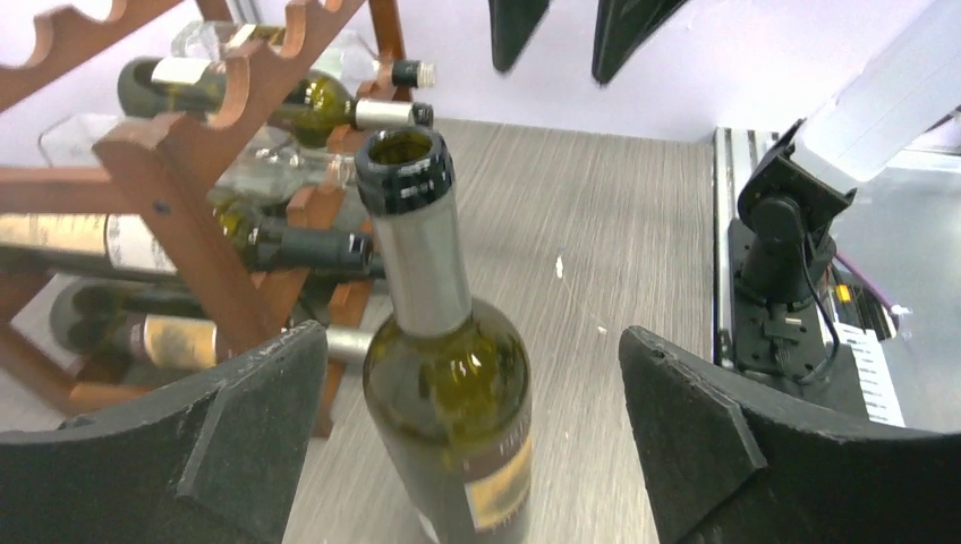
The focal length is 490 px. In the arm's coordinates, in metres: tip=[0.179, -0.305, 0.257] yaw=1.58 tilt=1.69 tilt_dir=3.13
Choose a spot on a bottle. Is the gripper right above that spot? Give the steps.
Bottle: at (445, 365)
Where the gripper would land: (493, 459)
Gap right in the picture ≈ -0.014 m
Gap up in the picture ≈ 0.015 m
Picture right, in the arm's axes = (cos(yaw), sin(yaw)) = (cos(1.58), sin(1.58)) = (-0.009, 1.000)
Picture up, in the arm's axes = (-sin(yaw), cos(yaw)) = (-1.000, -0.009)
Move = gap right × picture right + gap up × picture up = -0.014 × (-0.009, 1.000) + 0.015 × (-1.000, -0.009) = (-0.015, -0.014) m
Target = tip + move = (0.179, -0.305) + (-0.015, -0.014) = (0.164, -0.319) m
Distance to move = √((-0.015)² + (-0.014)²) = 0.021 m
Lined up (within 0.02 m)? 0.021 ≥ 0.02, so no
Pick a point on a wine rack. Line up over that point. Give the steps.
Wine rack: at (164, 155)
Where the gripper would land: (493, 459)
Gap right in the picture ≈ -0.136 m
Gap up in the picture ≈ 0.096 m
Picture right, in the arm's axes = (cos(yaw), sin(yaw)) = (cos(1.58), sin(1.58)) = (-0.009, 1.000)
Picture up, in the arm's axes = (-sin(yaw), cos(yaw)) = (-1.000, -0.009)
Move = gap right × picture right + gap up × picture up = -0.136 × (-0.009, 1.000) + 0.096 × (-1.000, -0.009) = (-0.095, -0.137) m
Target = tip + move = (0.179, -0.305) + (-0.095, -0.137) = (0.084, -0.442) m
Distance to move = √((-0.095)² + (-0.137)²) = 0.167 m
Lined up before the move (within 0.02 m)? 0.167 ≥ 0.02, so no
